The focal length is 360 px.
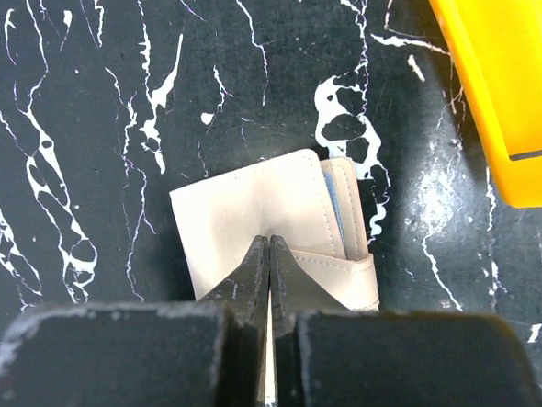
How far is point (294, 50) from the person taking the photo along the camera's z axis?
5.88 inches

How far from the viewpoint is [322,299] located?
0.085 metres

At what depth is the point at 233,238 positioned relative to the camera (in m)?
0.158

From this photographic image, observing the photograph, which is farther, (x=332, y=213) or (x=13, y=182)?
(x=13, y=182)

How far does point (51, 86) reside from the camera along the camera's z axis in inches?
7.38

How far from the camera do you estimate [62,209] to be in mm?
199

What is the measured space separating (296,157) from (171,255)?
0.085m

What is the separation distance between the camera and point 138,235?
187 mm

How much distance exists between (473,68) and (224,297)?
0.313ft

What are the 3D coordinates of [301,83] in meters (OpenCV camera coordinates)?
(0.013, -0.051, 0.151)

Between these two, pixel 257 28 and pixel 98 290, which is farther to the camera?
pixel 98 290

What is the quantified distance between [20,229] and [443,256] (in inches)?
8.95

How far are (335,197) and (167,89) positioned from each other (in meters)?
0.093

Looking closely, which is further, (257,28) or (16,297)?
(16,297)

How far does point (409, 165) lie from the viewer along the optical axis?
14.4 centimetres

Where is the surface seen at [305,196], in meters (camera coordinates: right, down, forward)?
(0.014, -0.003, 0.145)

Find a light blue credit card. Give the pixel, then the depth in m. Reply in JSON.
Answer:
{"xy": [331, 190], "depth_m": 0.146}

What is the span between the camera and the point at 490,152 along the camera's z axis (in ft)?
0.356

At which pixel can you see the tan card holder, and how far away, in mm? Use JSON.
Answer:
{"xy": [244, 207], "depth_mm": 154}
